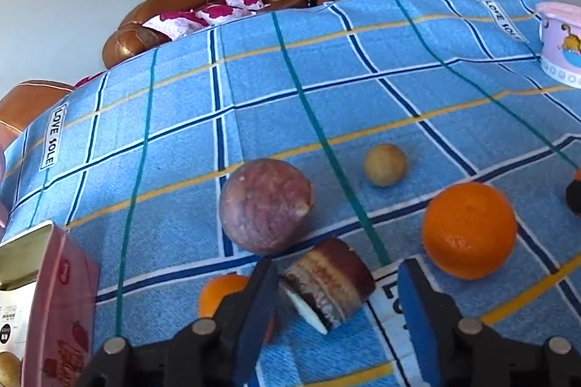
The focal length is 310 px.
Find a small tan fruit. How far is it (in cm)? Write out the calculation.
Position in the image: (385, 166)
Edge pixels: (367, 178), (403, 152)
Apparent size = √((403 - 367)² + (178 - 152)²) = 44 px
True size ≈ 2.7 cm
Depth = focal length · true size / apparent size = 310 · 2.7 / 44 = 19.0 cm
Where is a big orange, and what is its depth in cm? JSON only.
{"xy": [469, 230], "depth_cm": 12.6}
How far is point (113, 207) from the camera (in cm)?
20.3
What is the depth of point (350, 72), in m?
0.295
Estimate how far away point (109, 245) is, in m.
0.177
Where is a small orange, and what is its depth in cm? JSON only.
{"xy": [212, 292], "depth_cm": 11.9}
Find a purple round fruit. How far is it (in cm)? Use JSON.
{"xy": [266, 212], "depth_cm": 14.0}
